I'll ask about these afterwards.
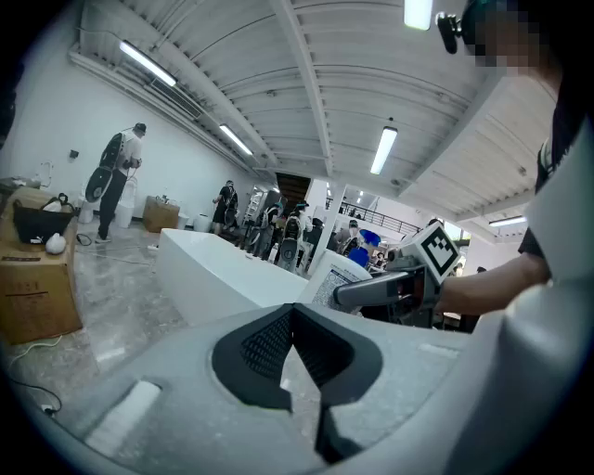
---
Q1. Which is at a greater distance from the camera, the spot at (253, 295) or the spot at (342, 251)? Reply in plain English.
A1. The spot at (342, 251), it's more distant.

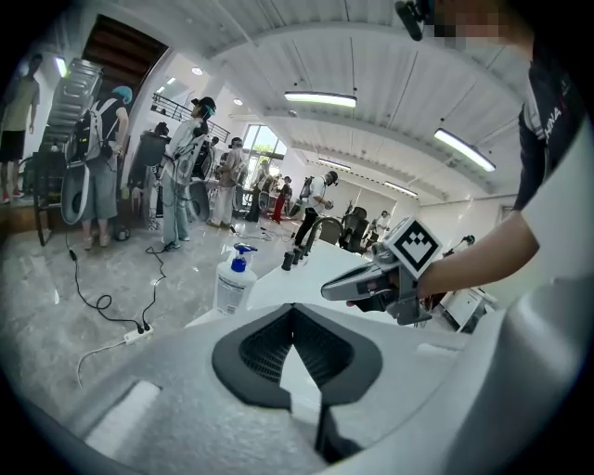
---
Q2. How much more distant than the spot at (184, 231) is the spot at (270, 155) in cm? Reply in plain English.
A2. About 334.6 cm further away.

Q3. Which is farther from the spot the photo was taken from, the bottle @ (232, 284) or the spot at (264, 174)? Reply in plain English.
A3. My answer is the spot at (264, 174).

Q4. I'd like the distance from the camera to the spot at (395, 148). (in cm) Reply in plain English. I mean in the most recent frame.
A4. Depth: 256.8 cm.

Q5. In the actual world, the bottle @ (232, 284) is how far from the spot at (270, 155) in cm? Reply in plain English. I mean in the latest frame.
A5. 563.9 cm or so.

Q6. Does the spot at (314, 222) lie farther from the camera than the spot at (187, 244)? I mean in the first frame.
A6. yep

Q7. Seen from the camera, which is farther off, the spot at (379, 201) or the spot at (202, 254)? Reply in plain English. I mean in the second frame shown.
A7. The spot at (379, 201) lies farther out.

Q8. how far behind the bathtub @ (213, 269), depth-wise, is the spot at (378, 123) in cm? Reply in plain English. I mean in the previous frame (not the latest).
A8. Looks like 76.2 cm.

